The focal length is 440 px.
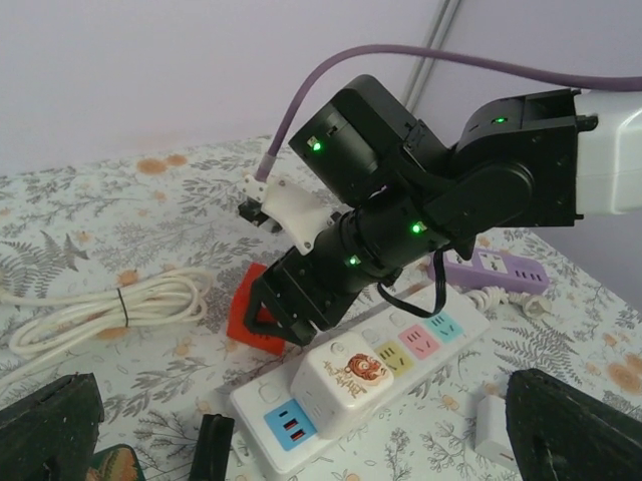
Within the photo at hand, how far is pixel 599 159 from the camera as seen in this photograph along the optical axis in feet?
0.726

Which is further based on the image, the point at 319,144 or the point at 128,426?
the point at 128,426

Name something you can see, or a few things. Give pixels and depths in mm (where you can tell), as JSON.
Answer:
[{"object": "red adapter", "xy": [245, 305]}, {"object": "purple strip", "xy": [487, 269], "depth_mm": 574}]

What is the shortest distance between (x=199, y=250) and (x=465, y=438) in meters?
0.345

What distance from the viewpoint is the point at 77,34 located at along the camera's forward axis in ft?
1.504

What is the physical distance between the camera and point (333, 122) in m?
0.272

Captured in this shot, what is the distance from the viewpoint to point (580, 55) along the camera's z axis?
666 millimetres

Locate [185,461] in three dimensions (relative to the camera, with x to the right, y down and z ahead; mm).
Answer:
(-108, 176, 338)

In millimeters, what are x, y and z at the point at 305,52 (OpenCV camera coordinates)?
(-25, -292, 671)

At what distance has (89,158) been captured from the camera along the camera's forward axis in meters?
0.568

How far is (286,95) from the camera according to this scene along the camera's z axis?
708mm

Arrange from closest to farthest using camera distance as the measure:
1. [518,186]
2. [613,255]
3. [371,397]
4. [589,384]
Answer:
[518,186] < [371,397] < [589,384] < [613,255]

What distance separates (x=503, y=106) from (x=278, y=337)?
0.798 ft

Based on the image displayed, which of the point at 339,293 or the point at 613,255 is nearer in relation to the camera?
the point at 339,293

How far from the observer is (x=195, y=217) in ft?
1.790

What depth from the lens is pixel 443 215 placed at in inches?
10.44

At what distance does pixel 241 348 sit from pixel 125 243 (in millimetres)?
188

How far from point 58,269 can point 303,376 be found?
0.939ft
